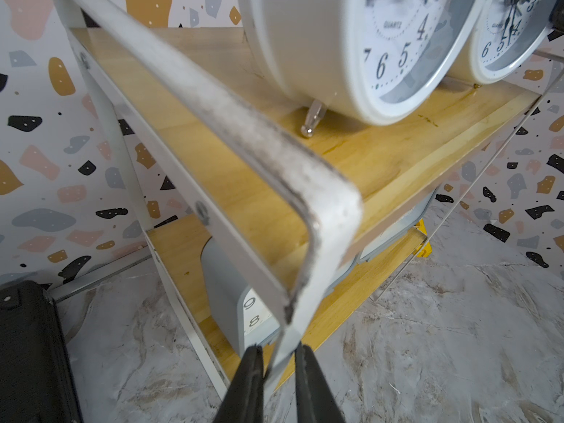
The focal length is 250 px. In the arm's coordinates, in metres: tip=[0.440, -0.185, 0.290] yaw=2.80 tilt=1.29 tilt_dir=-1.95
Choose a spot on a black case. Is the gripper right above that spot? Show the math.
Black case: at (4, 382)
Going straight down, the gripper lands at: (281, 357)
Error right in the image: about -0.251 m
Error up in the image: about 0.038 m (measured in the arm's xy plane; from this camera angle, the point appears below the landing spot)
Image right, in the arm's axes = (cos(yaw), sin(yaw)) = (cos(2.80), sin(2.80)) = (-0.942, 0.335)
Image up, in the arm's axes = (-sin(yaw), cos(yaw)) = (-0.335, -0.942)
Move = error right * image right + error up * image up = -0.251 * (-0.942, 0.335) + 0.038 * (-0.335, -0.942) = (0.224, -0.120) m
New position = tip + move = (0.440, -0.185) + (0.224, -0.120) = (0.664, -0.305) m
Length of the move = sqrt(0.224^2 + (-0.120)^2) = 0.254 m
Lined up (within 0.02 m)? 0.254 >= 0.02, so no
